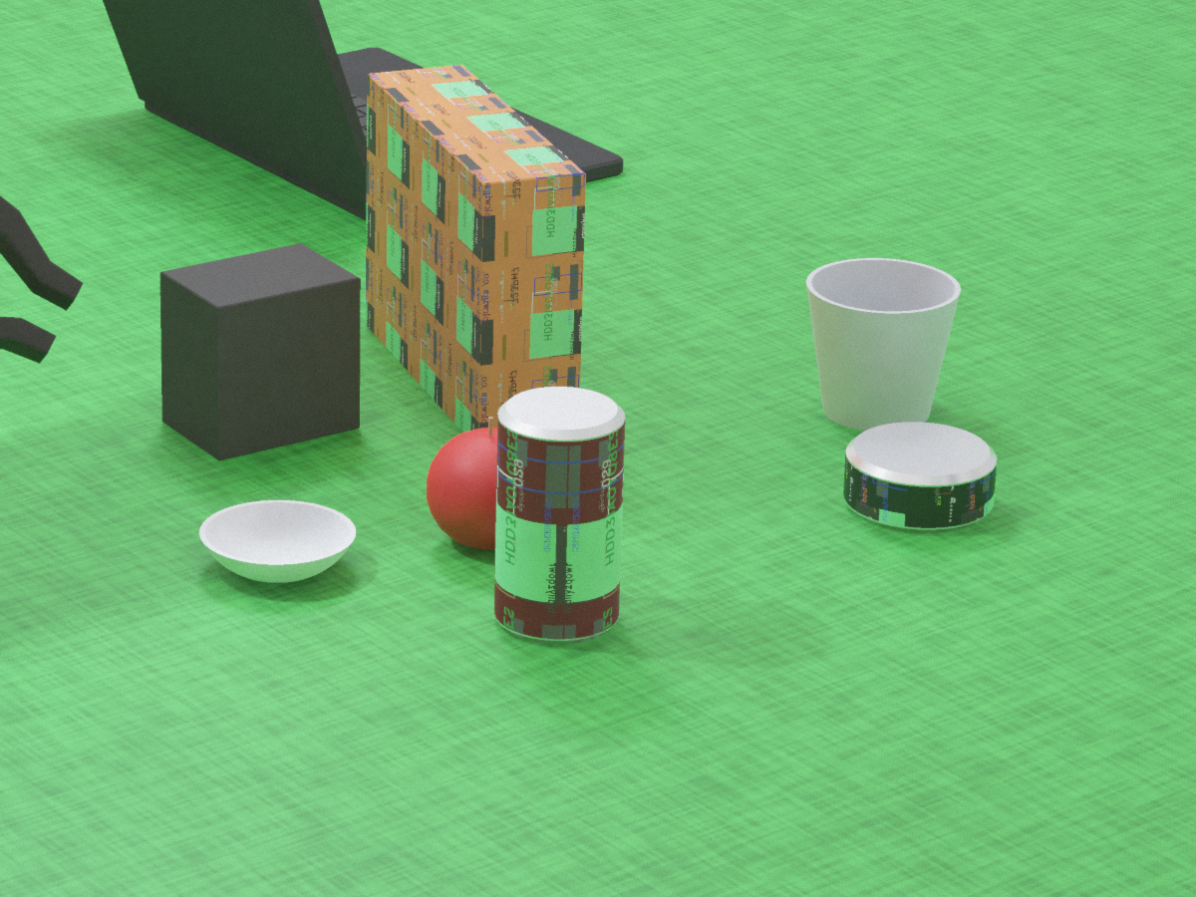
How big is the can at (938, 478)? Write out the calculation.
Physical span ≈ 8.5 cm
Endpoints: (844, 473), (995, 482)
Span in the image = √((995 − 844)² + (482 − 473)²) = 151 px
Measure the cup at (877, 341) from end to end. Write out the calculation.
Physical span ≈ 7.9 cm
Endpoints: (815, 350), (949, 332)
Span in the image = √((949 − 815)² + (350 − 332)²) = 135 px
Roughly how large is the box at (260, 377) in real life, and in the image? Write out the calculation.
Physical span ≈ 11.8 cm
Endpoints: (259, 251), (262, 449)
Span in the image = √((262 − 259)² + (449 − 251)²) = 198 px
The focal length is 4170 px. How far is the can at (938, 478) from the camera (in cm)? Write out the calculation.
Distance = focal length × physical span / span in the image = 4170 × 8.5 / 151 = 234.7 cm
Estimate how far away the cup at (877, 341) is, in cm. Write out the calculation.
Distance = focal length × physical span / span in the image = 4170 × 7.9 / 135 = 244.0 cm
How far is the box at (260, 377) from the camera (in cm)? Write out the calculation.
Distance = focal length × physical span / span in the image = 4170 × 11.8 / 198 = 248.5 cm
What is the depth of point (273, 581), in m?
2.234
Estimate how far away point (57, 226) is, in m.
2.742
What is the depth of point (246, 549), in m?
2.273
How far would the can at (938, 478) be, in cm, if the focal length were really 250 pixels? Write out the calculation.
Distance = focal length × physical span / span in the image = 250 × 8.5 / 151 = 14.1 cm
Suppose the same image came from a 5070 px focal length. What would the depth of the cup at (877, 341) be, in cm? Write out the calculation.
Distance = focal length × physical span / span in the image = 5070 × 7.9 / 135 = 296.7 cm
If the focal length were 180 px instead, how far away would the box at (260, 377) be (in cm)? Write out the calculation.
Distance = focal length × physical span / span in the image = 180 × 11.8 / 198 = 10.7 cm
